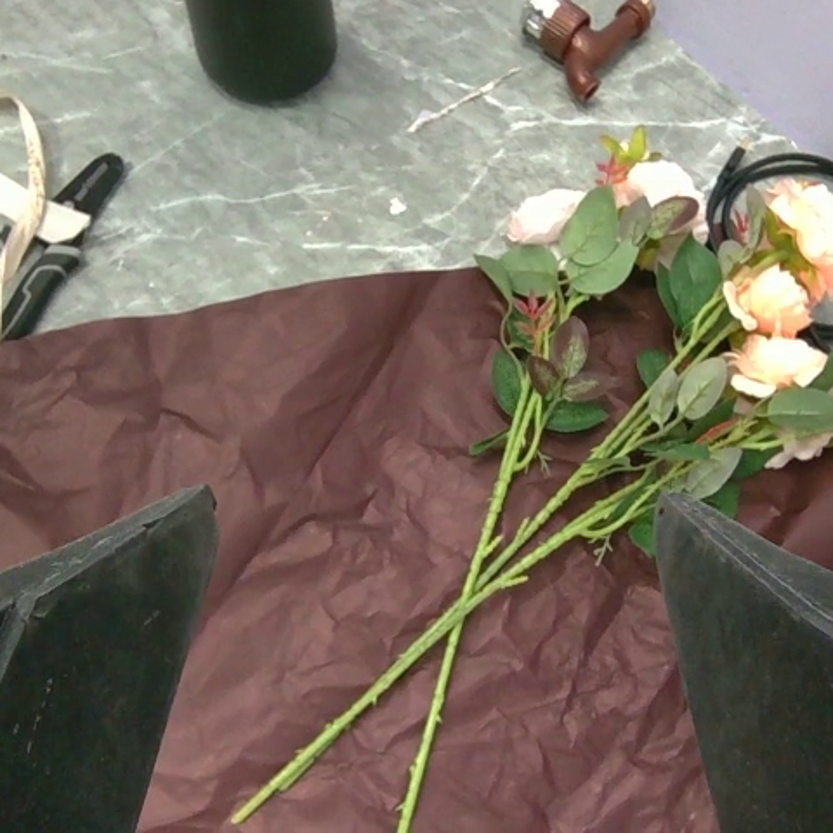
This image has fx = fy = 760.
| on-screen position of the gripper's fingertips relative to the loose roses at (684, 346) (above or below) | below |
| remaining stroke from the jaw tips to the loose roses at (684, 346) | 24 centimetres |
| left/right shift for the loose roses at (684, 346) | 14 centimetres to the right |
